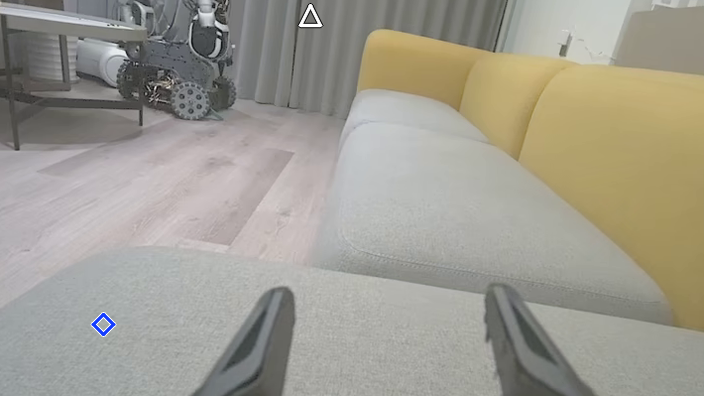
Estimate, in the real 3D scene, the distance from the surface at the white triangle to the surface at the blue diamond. 3.51m.
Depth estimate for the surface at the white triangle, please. 3.61m.
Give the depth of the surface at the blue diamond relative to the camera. 0.38m.
